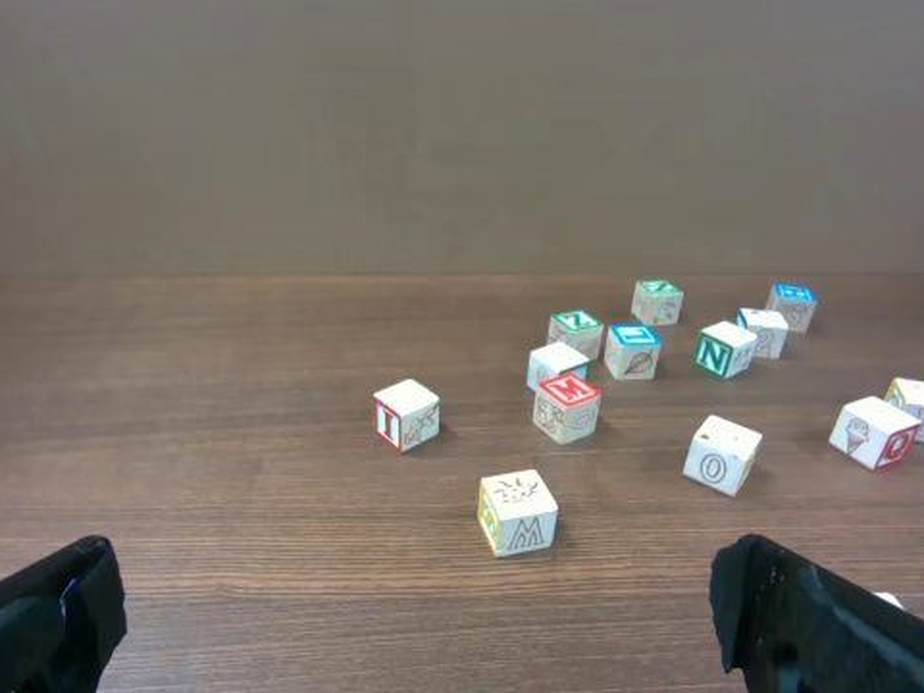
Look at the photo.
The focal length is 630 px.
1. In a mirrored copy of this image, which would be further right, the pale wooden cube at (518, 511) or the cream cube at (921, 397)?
The pale wooden cube
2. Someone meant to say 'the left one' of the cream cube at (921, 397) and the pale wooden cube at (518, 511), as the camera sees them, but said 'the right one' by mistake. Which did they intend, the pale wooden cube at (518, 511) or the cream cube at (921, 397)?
The pale wooden cube
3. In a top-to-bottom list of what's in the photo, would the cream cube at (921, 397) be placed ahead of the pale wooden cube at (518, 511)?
Yes
